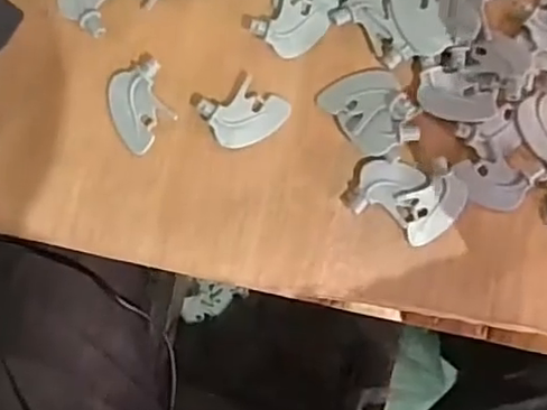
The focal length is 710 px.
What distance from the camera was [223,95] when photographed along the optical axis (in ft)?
1.278

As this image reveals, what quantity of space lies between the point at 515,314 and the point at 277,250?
0.139 m

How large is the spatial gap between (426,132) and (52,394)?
0.286 metres

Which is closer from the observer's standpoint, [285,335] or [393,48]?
[393,48]

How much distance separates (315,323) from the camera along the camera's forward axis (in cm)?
78.0

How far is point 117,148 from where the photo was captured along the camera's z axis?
38.5 cm

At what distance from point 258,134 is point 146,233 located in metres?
0.082

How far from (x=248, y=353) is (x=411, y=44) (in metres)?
0.459

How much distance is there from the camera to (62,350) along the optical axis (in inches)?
17.93

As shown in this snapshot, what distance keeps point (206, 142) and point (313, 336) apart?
435 mm

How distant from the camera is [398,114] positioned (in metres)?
0.386

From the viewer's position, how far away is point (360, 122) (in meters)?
0.389

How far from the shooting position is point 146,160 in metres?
0.387

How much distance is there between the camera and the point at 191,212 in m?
0.391

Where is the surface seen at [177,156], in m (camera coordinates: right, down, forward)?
(-0.053, -0.027, 0.389)

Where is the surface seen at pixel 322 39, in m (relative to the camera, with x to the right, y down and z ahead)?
(0.027, -0.091, 0.392)

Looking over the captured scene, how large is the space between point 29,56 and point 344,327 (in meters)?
0.500

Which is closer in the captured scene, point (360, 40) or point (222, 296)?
point (360, 40)

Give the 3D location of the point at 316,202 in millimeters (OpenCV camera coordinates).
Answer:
(24, -2, 397)

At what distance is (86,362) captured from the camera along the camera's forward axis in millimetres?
462
